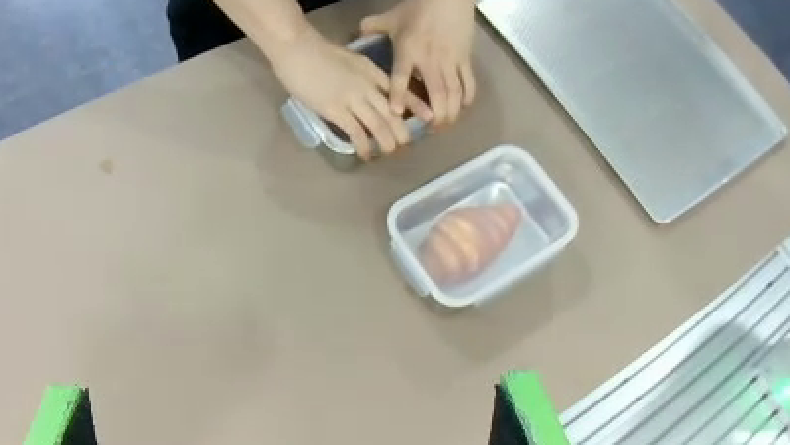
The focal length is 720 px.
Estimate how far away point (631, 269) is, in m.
0.769
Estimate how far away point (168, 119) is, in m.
0.863
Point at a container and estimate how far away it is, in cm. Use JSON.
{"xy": [502, 177], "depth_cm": 80.0}
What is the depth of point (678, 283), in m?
0.759
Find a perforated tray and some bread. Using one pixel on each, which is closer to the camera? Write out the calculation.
Perforated tray: pixel (642, 80), depth: about 89.9 cm
Bread: pixel (467, 238), depth: about 74.3 cm
Compare the depths: 74.3 < 89.9
Closer: bread
